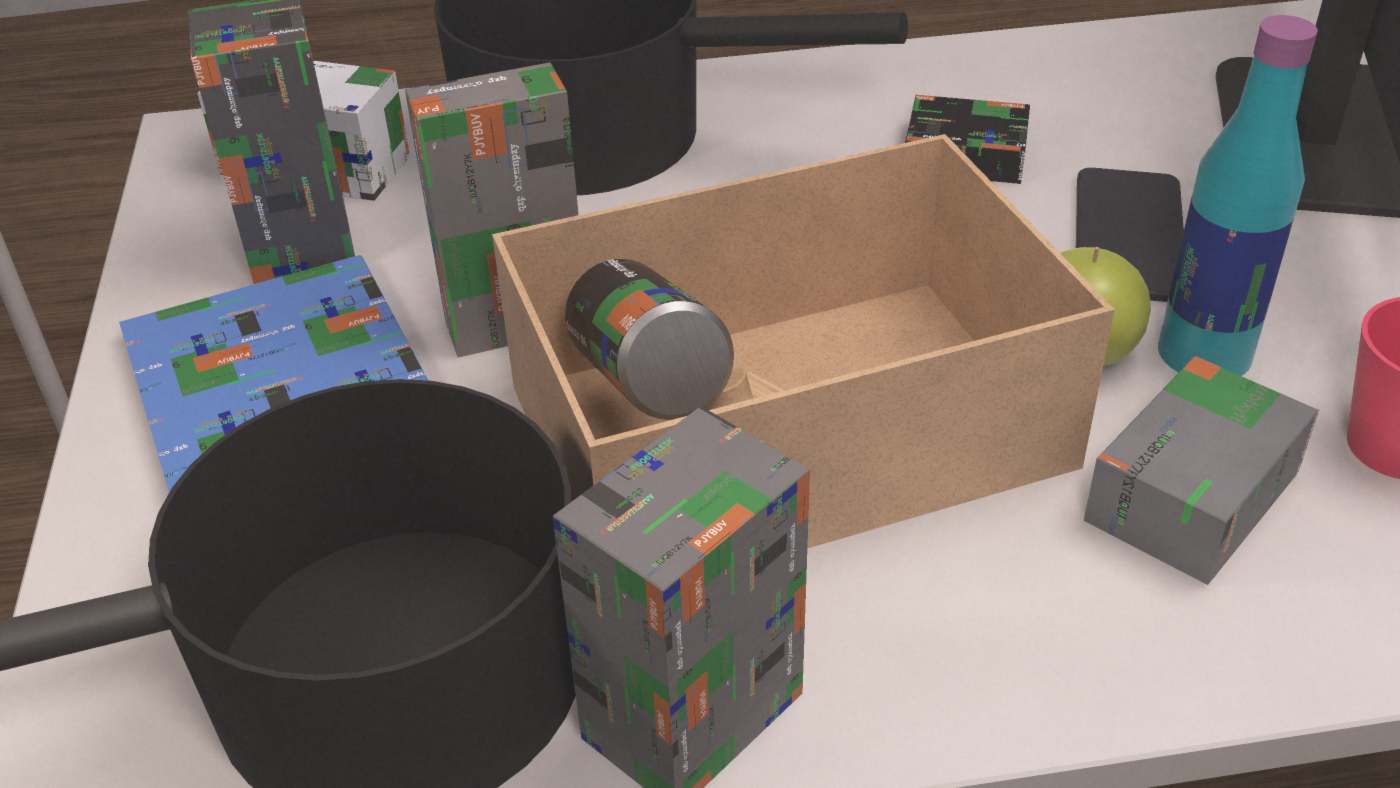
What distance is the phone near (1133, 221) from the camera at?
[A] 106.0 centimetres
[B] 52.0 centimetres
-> [A] 106.0 centimetres
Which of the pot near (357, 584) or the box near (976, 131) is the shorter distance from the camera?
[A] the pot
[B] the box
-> [A] the pot
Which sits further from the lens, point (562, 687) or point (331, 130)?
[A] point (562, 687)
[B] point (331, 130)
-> [B] point (331, 130)
